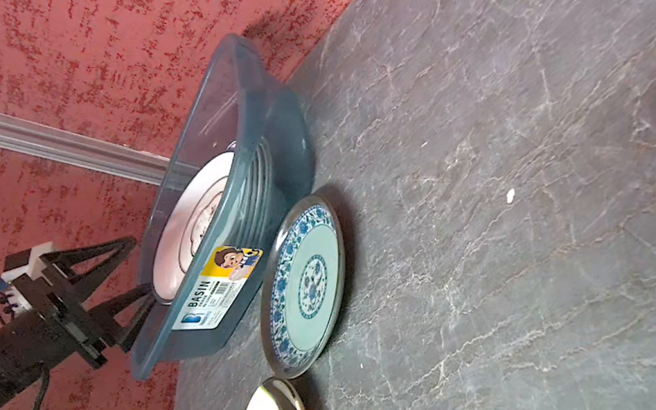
how far point [548, 83] from point [551, 368]
In cm, please.
14.5 centimetres
Give the 3D distance separating point [110, 405] and point [409, 19]. In cm, please.
67.7 centimetres
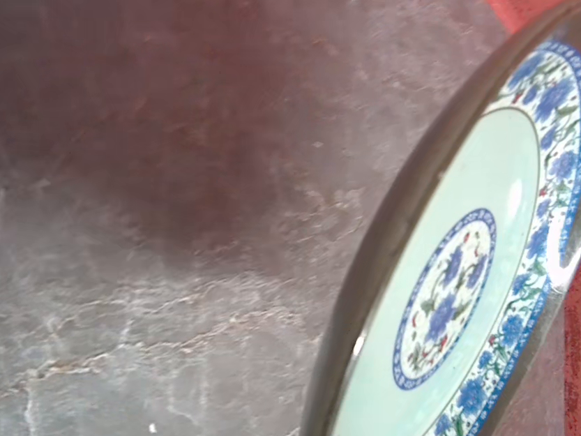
how far point [296, 358] from point [318, 44]
In cm, please.
16.7 centimetres
Give the 3D distance separating point [352, 282] and point [434, 257]. In cm, please.
5.8 centimetres
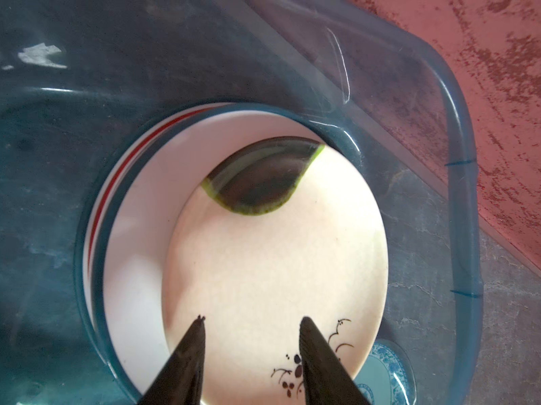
how far point [320, 337] from point [165, 338]
In cm, please.
7.0 centimetres
Give the 3D distance separating point [1, 379] and point [131, 50]. In cm, please.
19.5 centimetres
